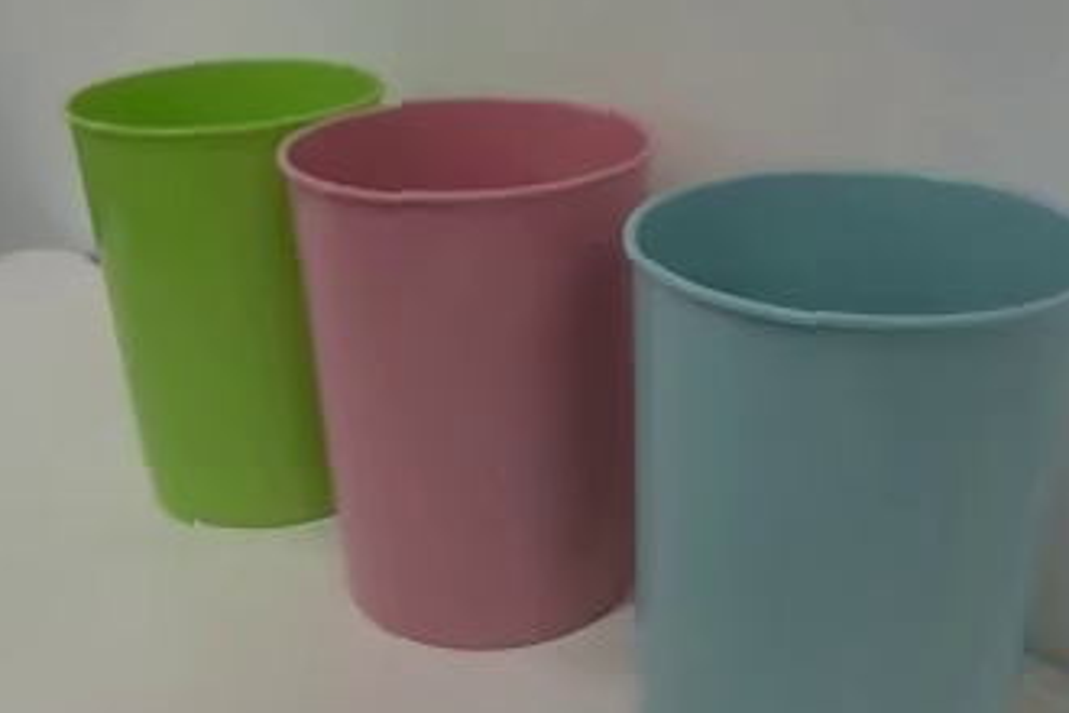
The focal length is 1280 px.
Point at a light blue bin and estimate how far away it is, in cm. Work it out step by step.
Position in the image: (853, 529)
Edges: (636, 515), (1044, 515)
Span in the image = 1044 - 636 = 408 px
Real span ≈ 14.4 cm
Depth = focal length · real span / span in the image = 1280 · 14.4 / 408 = 45.2 cm
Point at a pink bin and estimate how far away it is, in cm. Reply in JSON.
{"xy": [481, 384], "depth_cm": 53.6}
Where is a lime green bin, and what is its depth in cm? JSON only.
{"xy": [221, 290], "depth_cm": 63.0}
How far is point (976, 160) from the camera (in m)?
0.525
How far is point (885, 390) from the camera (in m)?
0.384
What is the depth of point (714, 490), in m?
0.429
